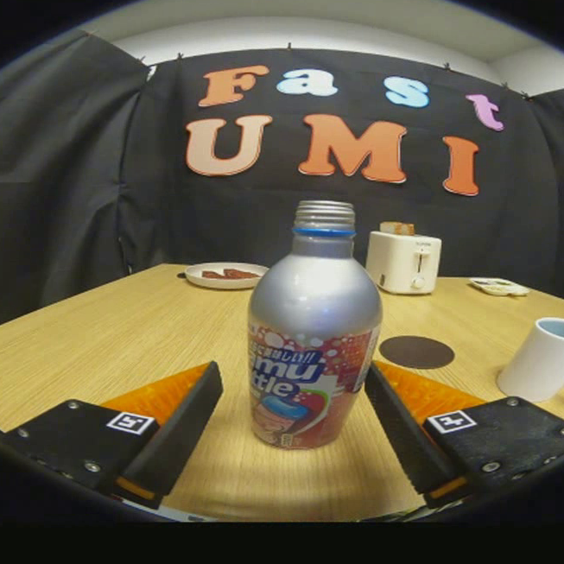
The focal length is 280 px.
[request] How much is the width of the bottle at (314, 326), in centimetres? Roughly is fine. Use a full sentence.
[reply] Measured across, the bottle at (314, 326) comes to 6 cm.
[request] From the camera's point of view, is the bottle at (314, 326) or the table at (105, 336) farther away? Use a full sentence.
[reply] Depth comparison of the table at (105, 336) and the bottle at (314, 326): the farther is the table.
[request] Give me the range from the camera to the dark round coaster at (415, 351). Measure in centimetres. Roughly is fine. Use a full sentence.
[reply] The depth of the dark round coaster at (415, 351) is 30 cm.
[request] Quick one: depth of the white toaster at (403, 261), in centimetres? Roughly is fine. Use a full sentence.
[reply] The camera is separated from the white toaster at (403, 261) by 55 cm.
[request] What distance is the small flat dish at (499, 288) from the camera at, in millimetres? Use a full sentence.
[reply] From the lens, the small flat dish at (499, 288) is about 542 mm away.
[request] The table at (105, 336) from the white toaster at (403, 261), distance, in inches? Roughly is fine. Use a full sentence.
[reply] Going straight from the table at (105, 336) to the white toaster at (403, 261) covers 22 in.
